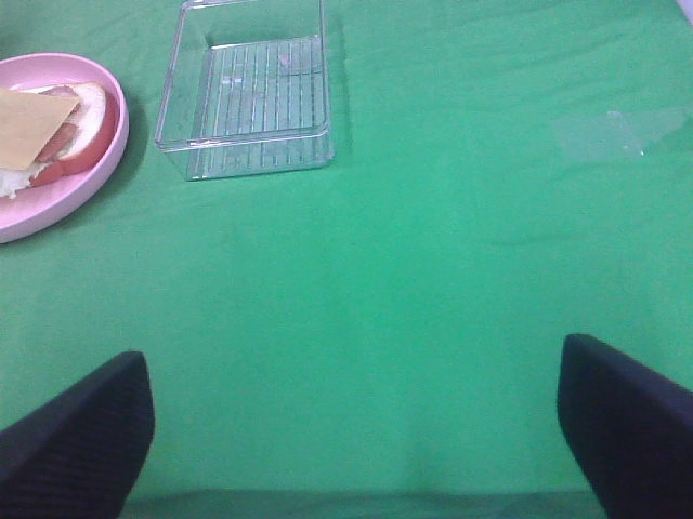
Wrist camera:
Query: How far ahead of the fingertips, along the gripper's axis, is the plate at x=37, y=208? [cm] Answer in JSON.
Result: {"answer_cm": 31}
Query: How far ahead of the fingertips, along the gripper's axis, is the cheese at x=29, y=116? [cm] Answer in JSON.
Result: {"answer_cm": 36}
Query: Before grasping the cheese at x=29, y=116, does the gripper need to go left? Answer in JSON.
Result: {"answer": true}
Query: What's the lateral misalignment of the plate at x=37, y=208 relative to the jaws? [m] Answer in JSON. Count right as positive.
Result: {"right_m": -0.24}
